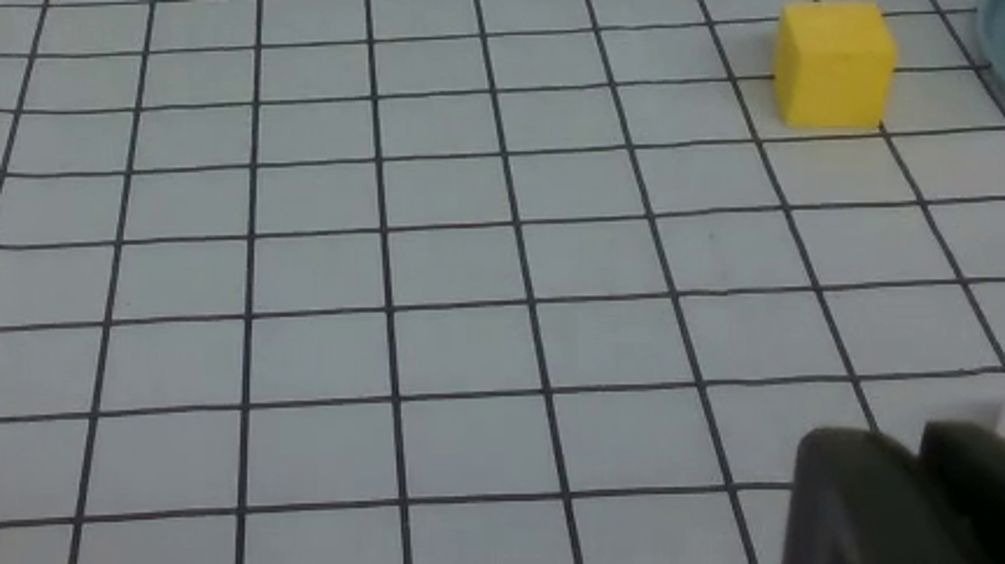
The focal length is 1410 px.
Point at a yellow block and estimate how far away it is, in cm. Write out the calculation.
Position in the image: (833, 52)
Edge pixels: (834, 3), (834, 127)
Apparent span = 127 - 3 = 124 px
Physical span ≈ 5.0 cm
Distance = focal length × physical span / apparent span = 1410 × 5.0 / 124 = 56.9 cm
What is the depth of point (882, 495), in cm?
9.9
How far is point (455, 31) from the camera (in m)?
0.653
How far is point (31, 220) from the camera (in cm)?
56.2
